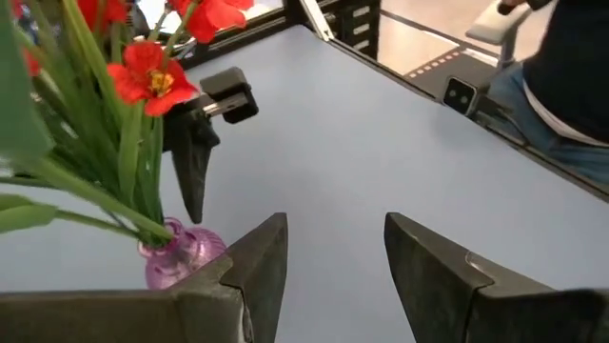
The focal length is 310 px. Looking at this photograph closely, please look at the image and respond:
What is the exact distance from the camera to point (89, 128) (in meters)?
0.137

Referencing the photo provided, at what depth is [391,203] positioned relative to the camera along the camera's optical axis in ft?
1.157

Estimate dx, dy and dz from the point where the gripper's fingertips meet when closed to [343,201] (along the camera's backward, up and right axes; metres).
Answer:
(-0.252, -0.012, 0.033)

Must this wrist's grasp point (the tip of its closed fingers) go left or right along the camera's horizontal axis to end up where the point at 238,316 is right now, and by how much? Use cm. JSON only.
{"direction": "left", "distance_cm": 2.3}

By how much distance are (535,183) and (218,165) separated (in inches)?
15.36

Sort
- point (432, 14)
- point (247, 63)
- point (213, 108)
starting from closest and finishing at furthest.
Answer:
1. point (213, 108)
2. point (247, 63)
3. point (432, 14)

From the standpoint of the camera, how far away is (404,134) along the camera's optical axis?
42.0 cm

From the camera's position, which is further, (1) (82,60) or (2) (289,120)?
(2) (289,120)

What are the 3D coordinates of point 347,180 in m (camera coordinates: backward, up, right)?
(-0.380, -0.007, 0.050)

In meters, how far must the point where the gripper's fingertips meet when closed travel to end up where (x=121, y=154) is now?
0.110

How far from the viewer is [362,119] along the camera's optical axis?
0.450 meters

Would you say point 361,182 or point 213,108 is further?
point 361,182

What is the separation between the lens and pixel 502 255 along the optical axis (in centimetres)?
30.1

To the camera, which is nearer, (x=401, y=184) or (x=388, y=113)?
(x=401, y=184)

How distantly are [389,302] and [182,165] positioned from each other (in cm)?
21.8

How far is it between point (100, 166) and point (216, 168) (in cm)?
27.2

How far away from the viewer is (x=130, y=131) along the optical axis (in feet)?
0.470

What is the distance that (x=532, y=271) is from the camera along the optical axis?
0.946 feet

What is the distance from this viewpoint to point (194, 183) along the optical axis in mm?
230

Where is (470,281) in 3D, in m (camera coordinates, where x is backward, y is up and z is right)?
(-0.060, -0.021, 0.032)

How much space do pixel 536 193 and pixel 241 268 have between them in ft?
1.265

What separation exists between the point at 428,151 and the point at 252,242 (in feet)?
1.192

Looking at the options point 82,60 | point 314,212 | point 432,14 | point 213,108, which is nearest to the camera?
point 82,60

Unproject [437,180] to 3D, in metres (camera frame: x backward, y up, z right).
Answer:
(-0.367, -0.007, 0.155)

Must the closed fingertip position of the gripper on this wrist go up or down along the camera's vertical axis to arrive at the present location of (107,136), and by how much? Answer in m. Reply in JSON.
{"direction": "up", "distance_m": 0.037}

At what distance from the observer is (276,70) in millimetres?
565

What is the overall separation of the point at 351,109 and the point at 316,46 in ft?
0.700
